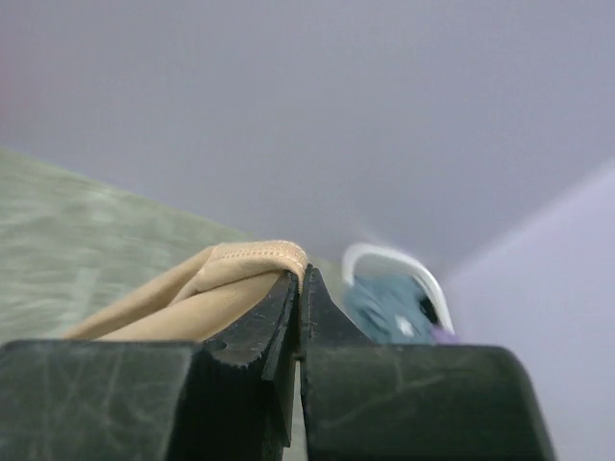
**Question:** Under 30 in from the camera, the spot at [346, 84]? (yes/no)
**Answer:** yes

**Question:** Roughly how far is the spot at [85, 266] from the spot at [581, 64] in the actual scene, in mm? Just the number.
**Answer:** 756

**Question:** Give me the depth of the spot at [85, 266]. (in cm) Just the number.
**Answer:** 57.6

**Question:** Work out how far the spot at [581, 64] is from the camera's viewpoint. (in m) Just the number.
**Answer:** 0.487

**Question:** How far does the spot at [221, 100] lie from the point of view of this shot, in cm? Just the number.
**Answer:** 55.0

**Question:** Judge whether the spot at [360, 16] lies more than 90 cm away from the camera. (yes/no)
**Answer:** no

